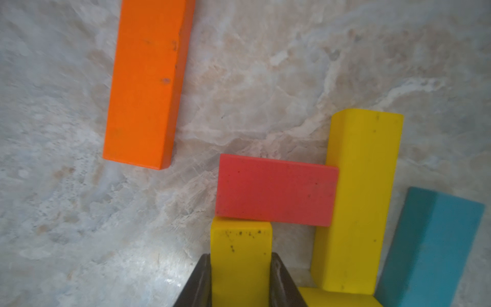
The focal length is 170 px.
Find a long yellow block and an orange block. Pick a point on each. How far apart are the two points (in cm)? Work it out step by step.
Long yellow block: pixel (365, 132), depth ~ 8.7 cm
Orange block: pixel (156, 22), depth ~ 8.1 cm
Offset in the image plane ~ 11.3 cm
Depth offset = 8.7 - 8.1 = 0.6 cm
Straight-line distance = sqrt(offset in the image plane**2 + depth offset**2) = sqrt(11.3**2 + 0.6**2) = 11.3 cm
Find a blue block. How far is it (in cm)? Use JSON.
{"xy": [438, 221], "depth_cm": 9.3}
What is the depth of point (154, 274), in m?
0.104
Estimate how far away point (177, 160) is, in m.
0.100
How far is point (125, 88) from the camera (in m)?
0.082
